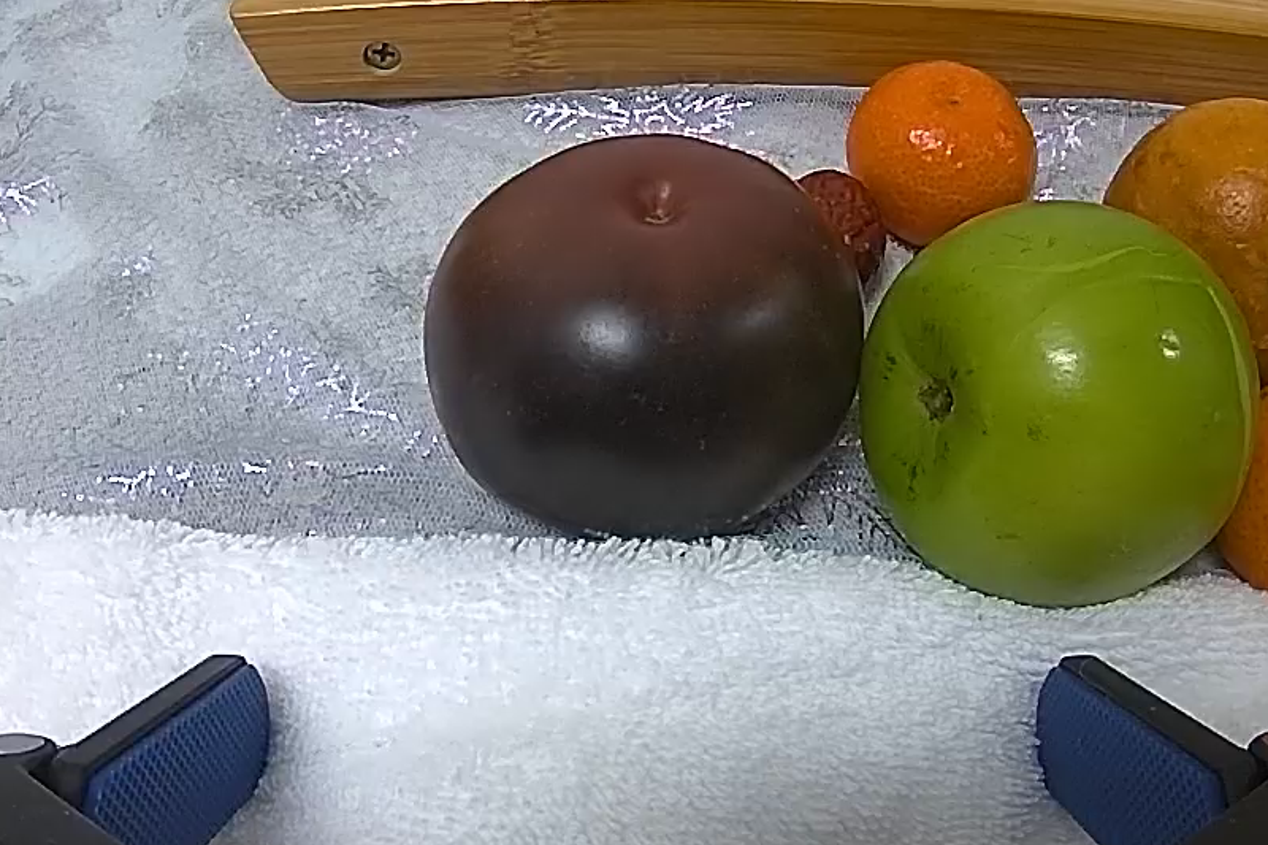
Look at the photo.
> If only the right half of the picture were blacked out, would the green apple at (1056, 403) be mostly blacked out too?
yes
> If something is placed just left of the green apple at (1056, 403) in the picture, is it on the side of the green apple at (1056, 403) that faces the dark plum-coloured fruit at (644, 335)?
yes
